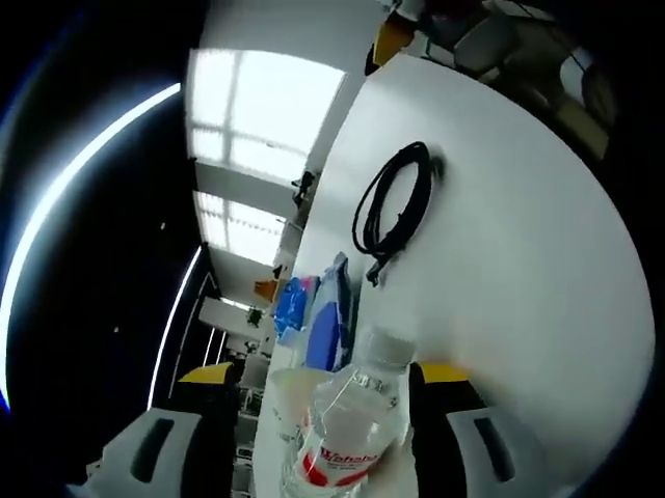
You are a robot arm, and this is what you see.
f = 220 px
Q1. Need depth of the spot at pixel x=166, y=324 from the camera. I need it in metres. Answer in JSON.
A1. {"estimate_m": 3.208}

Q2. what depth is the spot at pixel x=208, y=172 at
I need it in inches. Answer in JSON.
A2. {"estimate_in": 104.8}

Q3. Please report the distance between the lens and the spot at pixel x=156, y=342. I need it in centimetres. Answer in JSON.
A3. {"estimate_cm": 294.2}

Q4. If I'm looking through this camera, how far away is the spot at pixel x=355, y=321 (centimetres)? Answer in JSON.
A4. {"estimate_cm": 24.7}

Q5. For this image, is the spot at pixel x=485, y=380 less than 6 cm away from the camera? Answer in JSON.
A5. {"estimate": false}

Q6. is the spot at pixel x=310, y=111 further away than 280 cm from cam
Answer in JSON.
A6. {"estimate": false}

